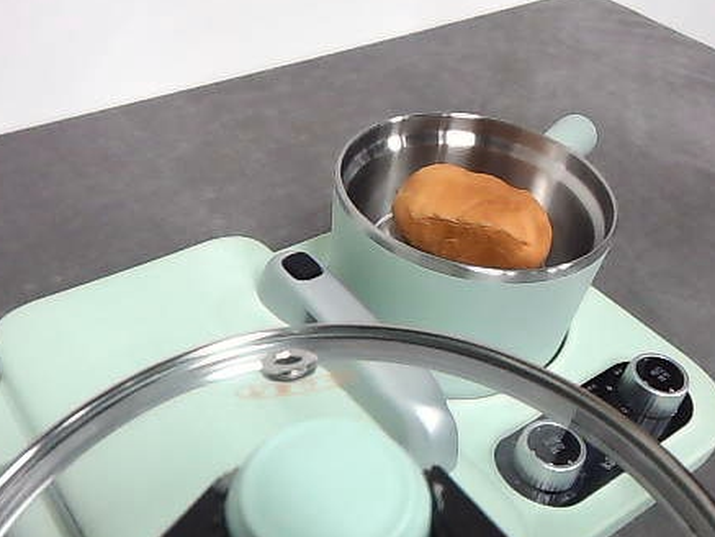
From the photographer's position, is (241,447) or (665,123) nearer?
(241,447)

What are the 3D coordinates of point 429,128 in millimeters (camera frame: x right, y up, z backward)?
(45, 88, -478)

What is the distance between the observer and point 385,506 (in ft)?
0.338

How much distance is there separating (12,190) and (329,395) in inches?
15.20

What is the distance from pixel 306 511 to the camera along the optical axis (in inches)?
4.04

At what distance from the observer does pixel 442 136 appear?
18.98 inches

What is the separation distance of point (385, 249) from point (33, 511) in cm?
20.3

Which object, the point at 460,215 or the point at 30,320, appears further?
the point at 460,215

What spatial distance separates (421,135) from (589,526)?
0.822ft

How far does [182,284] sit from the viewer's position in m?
0.411

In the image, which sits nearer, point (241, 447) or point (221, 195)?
point (241, 447)

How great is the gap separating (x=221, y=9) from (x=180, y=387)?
63.3cm

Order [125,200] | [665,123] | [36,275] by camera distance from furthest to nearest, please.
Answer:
[665,123] > [125,200] > [36,275]

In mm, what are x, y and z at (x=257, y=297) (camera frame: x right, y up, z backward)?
(-55, -16, -410)

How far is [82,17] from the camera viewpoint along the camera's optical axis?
65.4 centimetres

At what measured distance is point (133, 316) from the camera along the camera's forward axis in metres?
0.387

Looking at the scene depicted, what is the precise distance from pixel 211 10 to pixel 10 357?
476 mm

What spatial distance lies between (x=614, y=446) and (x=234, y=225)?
0.467 m

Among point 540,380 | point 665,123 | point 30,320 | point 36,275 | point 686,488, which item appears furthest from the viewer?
point 665,123

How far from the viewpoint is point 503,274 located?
1.187 ft

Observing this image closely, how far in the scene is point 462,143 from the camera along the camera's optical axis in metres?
0.485

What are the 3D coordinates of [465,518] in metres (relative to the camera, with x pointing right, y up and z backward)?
(0.015, -0.034, -0.099)

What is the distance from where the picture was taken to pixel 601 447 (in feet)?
0.549
